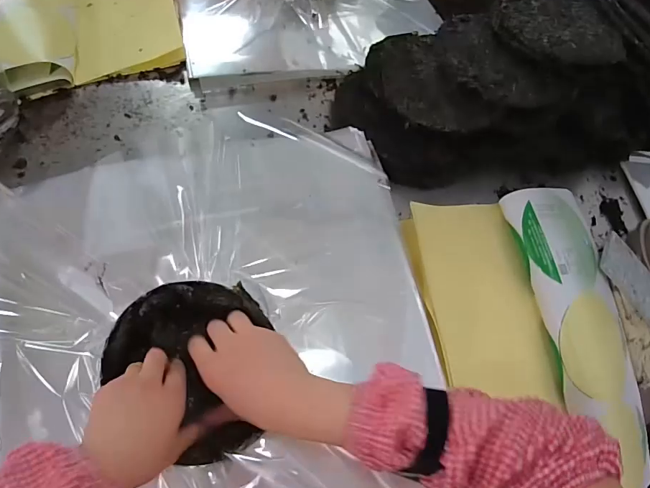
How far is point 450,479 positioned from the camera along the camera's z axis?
0.280m

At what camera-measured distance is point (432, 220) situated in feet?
1.766

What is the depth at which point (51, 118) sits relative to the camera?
1.787 feet

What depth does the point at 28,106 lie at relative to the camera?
0.548 m

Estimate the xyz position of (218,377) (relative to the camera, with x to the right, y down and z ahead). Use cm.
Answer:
(-8.8, 11.1, 35.2)

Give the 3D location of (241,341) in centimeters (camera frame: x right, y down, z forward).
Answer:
(-7.1, 8.3, 37.1)

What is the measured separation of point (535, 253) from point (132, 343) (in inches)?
20.67

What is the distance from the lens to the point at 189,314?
1.479 ft

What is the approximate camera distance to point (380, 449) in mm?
298

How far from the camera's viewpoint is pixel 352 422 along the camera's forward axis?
1.025ft

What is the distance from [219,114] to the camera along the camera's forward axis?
0.600m

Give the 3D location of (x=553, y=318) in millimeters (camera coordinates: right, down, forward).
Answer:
(319, 86, 550)

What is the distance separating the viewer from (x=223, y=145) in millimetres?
561

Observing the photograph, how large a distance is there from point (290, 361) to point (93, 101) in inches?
19.16
